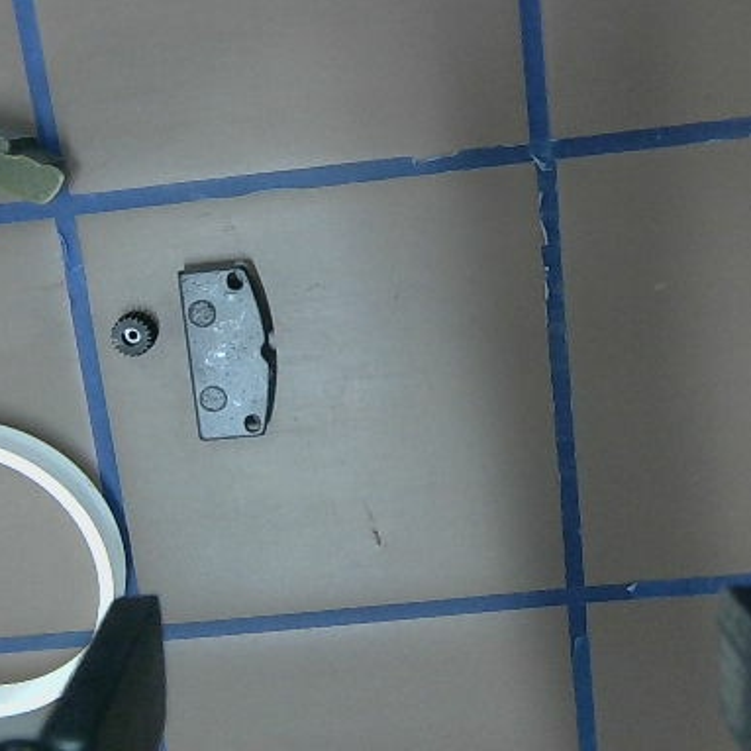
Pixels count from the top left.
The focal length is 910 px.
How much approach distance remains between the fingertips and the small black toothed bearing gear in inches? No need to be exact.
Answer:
12 in
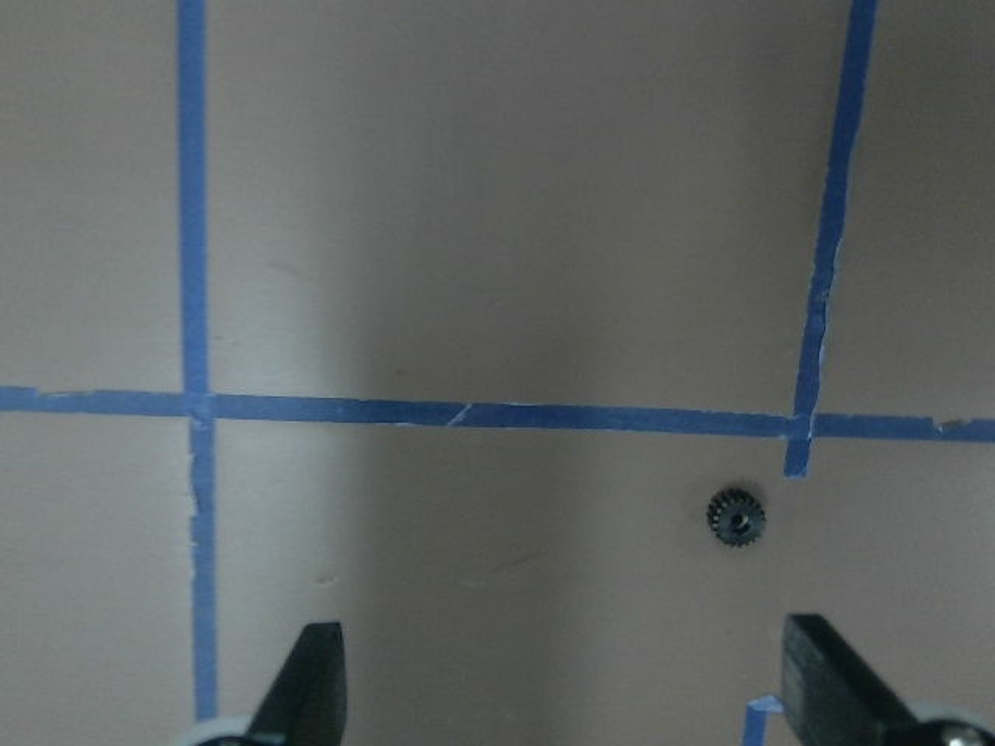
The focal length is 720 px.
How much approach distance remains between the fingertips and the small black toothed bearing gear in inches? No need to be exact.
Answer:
5 in
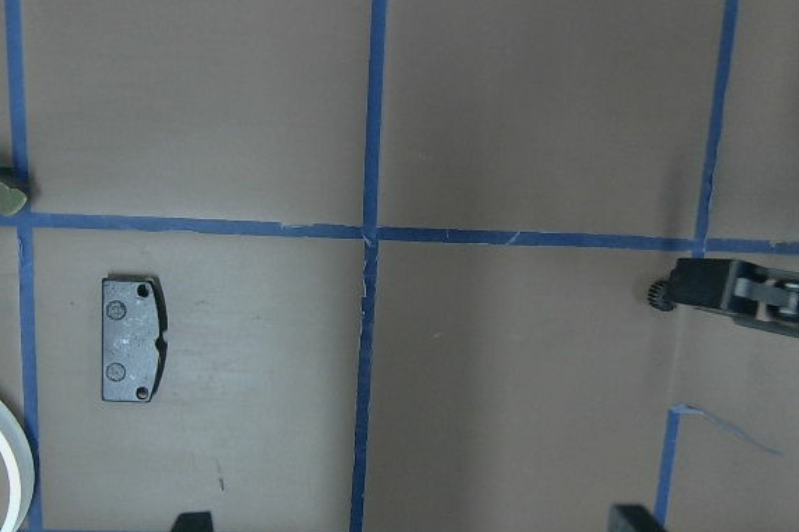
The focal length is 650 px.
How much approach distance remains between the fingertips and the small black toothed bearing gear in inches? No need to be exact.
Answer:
13 in
